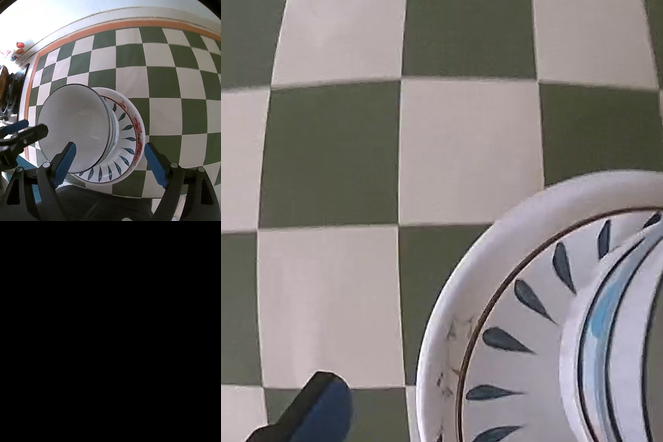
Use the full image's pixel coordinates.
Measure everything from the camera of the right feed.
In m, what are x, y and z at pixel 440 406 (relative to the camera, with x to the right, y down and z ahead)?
(-0.002, 0.068, 0.166)

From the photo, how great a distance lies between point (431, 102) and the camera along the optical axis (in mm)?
222

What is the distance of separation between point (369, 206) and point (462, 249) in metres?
0.046

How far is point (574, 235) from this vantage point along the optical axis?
176mm

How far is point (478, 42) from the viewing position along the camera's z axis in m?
0.229

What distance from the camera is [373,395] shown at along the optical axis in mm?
199

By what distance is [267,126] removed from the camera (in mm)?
218

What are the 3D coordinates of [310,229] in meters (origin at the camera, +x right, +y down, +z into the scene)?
(-0.060, 0.004, 0.211)

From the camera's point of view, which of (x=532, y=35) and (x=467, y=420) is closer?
(x=467, y=420)

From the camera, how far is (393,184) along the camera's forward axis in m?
0.215

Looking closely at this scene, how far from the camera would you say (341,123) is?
21.9cm

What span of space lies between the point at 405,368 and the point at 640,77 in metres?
0.189

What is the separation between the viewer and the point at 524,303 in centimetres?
17.8

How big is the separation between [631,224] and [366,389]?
0.134 metres

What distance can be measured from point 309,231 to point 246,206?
0.113 feet

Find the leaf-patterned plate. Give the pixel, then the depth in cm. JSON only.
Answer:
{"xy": [524, 410], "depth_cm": 17.9}
